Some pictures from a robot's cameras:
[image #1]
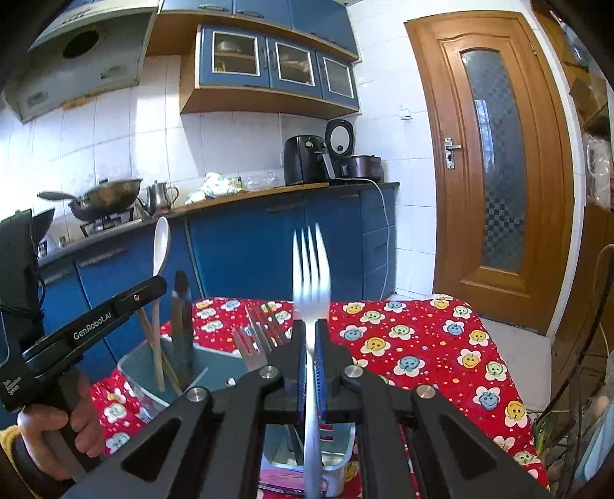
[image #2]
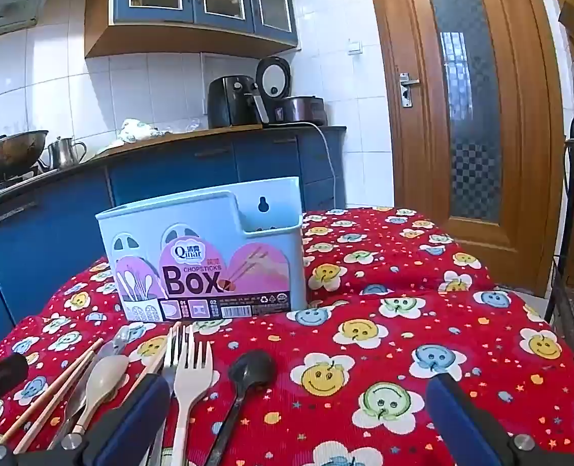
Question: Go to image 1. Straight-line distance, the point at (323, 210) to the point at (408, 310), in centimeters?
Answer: 71.3 cm

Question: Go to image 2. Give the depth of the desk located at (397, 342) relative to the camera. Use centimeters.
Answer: 19.3 cm

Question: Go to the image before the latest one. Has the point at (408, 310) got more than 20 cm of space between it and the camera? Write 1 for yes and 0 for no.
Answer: 1

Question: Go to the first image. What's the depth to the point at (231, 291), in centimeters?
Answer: 78.6 cm

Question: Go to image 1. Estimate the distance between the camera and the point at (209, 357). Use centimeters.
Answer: 17.4 cm

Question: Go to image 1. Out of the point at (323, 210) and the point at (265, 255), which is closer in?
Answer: The point at (265, 255)

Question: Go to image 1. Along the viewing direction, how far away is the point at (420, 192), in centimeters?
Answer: 126.5 cm

